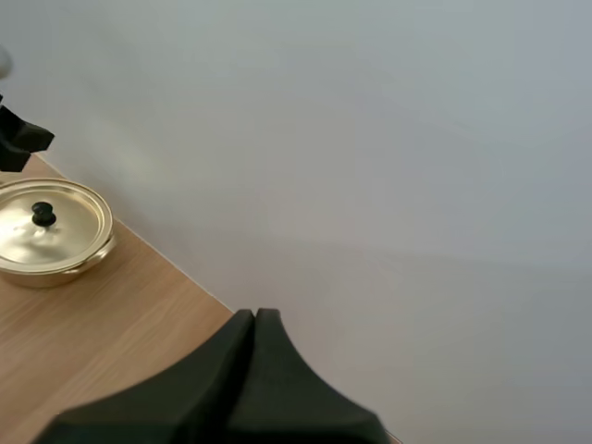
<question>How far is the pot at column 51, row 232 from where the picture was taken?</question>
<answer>49 centimetres</answer>
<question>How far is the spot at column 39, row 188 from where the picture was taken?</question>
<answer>53 centimetres</answer>
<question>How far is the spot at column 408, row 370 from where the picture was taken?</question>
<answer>47 centimetres</answer>
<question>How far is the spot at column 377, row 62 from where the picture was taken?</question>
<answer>29 centimetres</answer>
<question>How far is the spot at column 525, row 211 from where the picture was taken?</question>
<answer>30 centimetres</answer>
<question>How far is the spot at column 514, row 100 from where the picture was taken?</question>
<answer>26 centimetres</answer>
